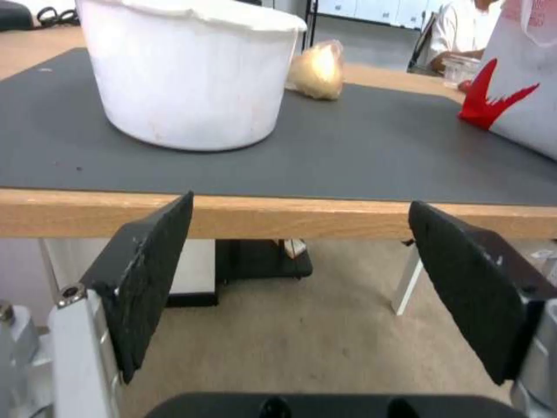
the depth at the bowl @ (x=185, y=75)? about 235 millimeters
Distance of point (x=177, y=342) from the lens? about 1020 millimeters
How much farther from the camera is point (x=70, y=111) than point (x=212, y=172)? about 44 millimeters
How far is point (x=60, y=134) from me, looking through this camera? about 266 millimeters
